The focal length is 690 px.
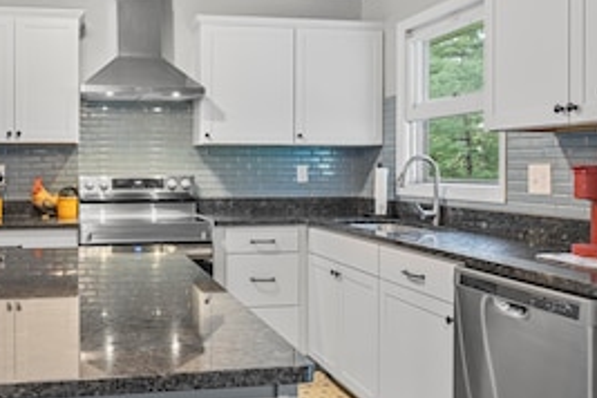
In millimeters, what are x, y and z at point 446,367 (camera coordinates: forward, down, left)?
(2800, 651, -549)

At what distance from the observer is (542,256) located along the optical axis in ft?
8.98

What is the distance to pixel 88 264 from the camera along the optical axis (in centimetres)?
221

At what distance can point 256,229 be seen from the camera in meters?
4.23

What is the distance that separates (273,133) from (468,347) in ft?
7.83

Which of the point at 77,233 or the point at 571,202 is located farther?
the point at 77,233

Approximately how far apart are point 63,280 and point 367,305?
192cm

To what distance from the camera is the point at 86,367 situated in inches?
42.4

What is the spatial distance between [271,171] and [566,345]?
3043 millimetres

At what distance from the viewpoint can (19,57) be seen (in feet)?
13.4

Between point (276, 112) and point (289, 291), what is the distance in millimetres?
1202

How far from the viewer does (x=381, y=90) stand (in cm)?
486

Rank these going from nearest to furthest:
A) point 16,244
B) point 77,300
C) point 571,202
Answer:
point 77,300 → point 571,202 → point 16,244

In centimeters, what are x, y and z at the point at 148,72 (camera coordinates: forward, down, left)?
(435, -82, 98)

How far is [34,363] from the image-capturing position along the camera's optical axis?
3.56 feet

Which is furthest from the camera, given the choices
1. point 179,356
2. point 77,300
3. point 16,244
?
point 16,244

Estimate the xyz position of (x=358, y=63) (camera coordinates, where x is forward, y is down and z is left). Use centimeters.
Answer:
(481, -93, -39)

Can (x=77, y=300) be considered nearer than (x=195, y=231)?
Yes

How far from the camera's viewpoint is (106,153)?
460cm

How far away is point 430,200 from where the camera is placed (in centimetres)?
433

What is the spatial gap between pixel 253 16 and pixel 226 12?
29 cm

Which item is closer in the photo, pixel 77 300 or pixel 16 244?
pixel 77 300

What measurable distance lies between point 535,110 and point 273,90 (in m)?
2.26
